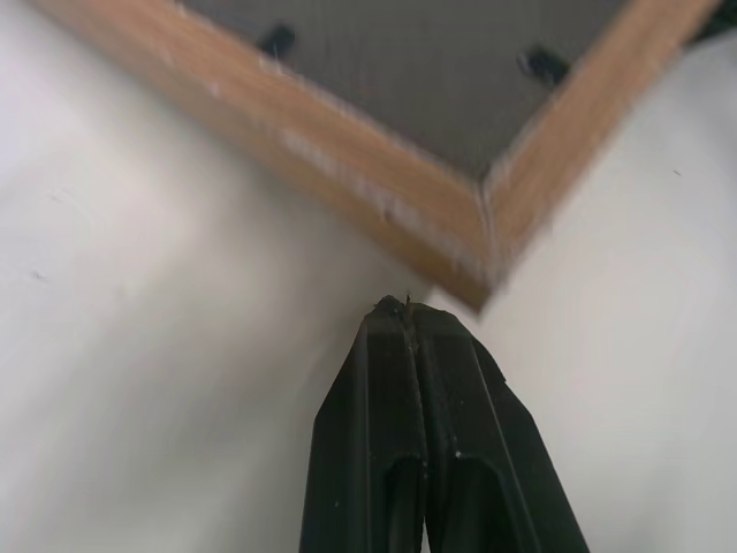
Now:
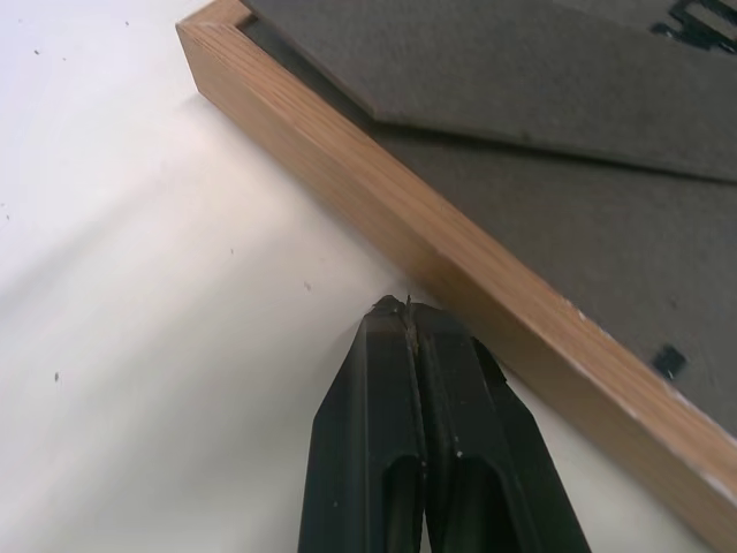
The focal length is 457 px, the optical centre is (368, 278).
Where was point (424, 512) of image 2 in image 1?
on the gripper
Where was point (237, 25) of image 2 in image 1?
out of view
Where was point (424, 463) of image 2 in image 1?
on the gripper
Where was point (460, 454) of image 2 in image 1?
on the gripper
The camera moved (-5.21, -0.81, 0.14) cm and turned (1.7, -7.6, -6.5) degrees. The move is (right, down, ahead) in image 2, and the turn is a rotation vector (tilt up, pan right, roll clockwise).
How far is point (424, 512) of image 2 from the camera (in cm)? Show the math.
In image 1: it moves with the camera, so can't triangulate
Estimated depth ≈ 6.2 cm
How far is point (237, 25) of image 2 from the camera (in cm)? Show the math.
In image 1: out of view, so can't triangulate
Estimated depth ≈ 9.8 cm
